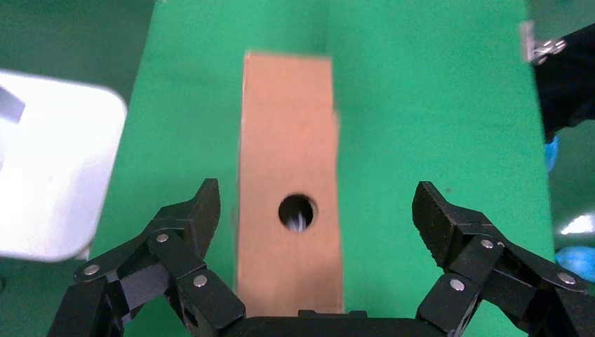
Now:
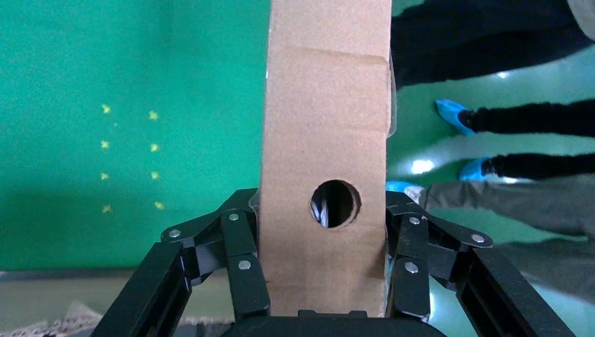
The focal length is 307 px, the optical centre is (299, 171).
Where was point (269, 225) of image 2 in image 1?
moved
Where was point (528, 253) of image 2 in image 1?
out of view
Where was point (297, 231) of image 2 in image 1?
moved
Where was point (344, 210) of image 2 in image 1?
moved
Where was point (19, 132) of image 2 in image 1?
[159, 200]
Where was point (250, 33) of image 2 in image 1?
[423, 60]
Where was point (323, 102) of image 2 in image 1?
moved
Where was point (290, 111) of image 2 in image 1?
moved
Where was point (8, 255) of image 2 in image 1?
out of view
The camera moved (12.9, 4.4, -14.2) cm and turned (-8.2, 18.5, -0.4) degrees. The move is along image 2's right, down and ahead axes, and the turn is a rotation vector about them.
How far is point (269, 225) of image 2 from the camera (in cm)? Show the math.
Match in image 1: it moved, so can't triangulate
Depth by eye ≈ 11.6 cm
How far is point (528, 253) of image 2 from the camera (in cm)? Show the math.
Match in image 1: out of view, so can't triangulate
Depth by eye ≈ 93.1 cm
